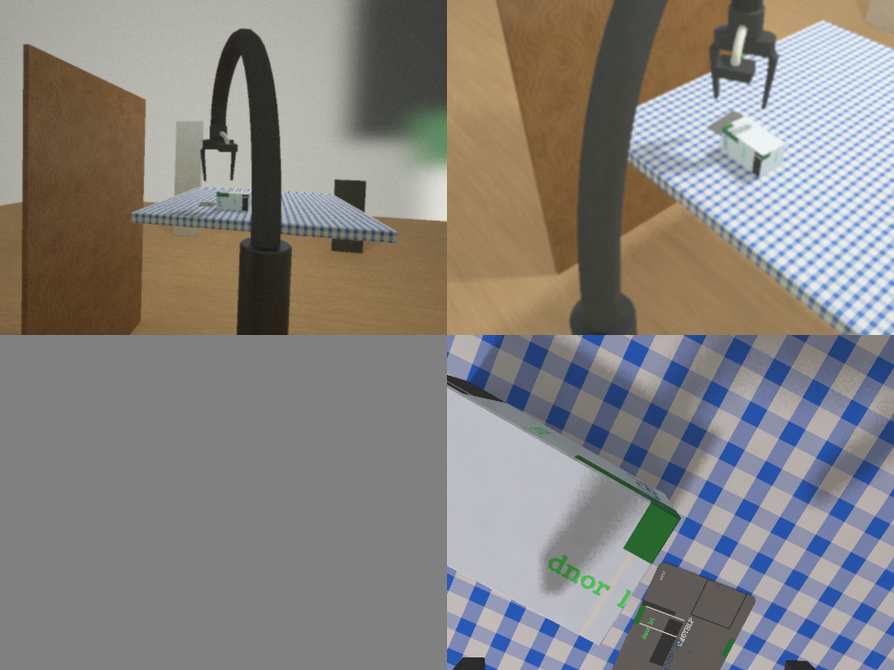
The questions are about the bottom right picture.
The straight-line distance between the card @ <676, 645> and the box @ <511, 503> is 12.3 cm.
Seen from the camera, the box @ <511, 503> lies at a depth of 12.7 cm.
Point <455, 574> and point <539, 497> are 9.3 cm apart.
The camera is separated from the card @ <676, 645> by 20.4 cm.
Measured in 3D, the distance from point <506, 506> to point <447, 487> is 2.2 cm.
